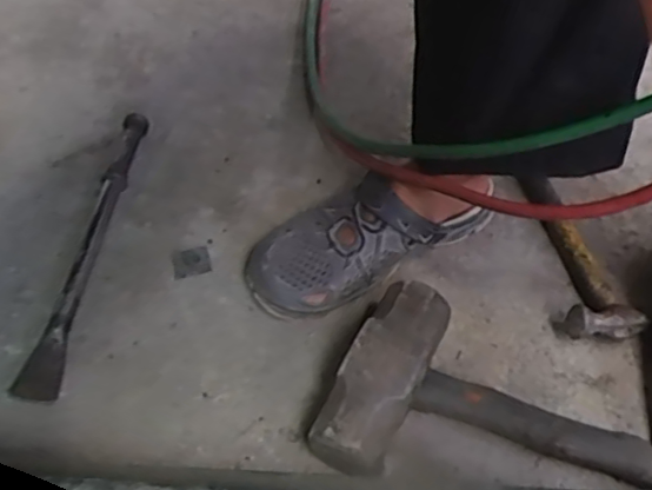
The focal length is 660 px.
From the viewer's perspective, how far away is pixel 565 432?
1.655 feet

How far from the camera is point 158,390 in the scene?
0.572 m

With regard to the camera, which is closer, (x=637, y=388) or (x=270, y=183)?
(x=637, y=388)

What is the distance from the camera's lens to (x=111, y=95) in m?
0.835

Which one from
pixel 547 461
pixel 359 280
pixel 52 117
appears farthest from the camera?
pixel 52 117

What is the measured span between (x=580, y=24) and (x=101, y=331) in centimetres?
47.3

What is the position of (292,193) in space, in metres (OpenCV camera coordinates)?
(-0.036, -0.055, 0.713)

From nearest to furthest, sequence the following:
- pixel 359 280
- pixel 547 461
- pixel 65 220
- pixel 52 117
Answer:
pixel 547 461 < pixel 359 280 < pixel 65 220 < pixel 52 117

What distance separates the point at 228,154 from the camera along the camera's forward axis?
75.9 centimetres

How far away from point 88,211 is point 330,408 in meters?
0.366

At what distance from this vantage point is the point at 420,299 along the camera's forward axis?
55.5cm

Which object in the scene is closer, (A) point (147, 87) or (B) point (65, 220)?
(B) point (65, 220)

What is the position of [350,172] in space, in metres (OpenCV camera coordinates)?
(0.027, -0.082, 0.749)

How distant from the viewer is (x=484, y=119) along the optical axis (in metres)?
0.542

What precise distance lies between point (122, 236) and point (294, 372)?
0.789 ft

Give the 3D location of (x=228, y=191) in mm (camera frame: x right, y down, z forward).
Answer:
(-106, -58, 725)

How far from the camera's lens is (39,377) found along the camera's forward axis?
0.572 meters

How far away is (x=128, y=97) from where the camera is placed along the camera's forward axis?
844 mm

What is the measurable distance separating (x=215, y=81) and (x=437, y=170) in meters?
0.366

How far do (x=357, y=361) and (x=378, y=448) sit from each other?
0.071m

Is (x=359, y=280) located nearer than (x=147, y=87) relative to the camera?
Yes

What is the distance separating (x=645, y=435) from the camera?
53.1cm

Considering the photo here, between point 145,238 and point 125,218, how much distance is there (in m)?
0.036
